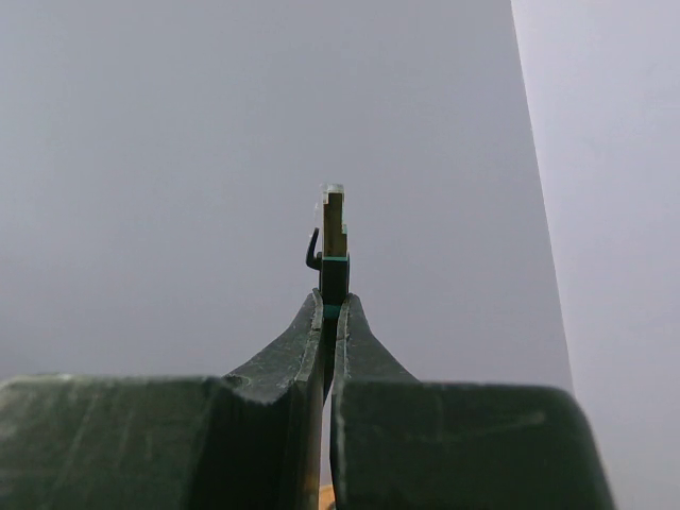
camera depth of the plug at (335, 227) = 5.2 inches
distance from the plug at (335, 227) to the surface at (340, 176) = 22.9 inches
distance from camera to the surface at (431, 187) = 27.8 inches
the surface at (255, 328) camera depth = 30.3 inches
nearer of the surface at (193, 490) and the surface at (197, 296) = The surface at (193, 490)
distance camera to the surface at (26, 238) = 28.0 inches
front-most of the surface at (340, 176), the surface at (573, 74) = The surface at (573, 74)
distance between the surface at (573, 74) and the surface at (197, 296) = 26.8 inches
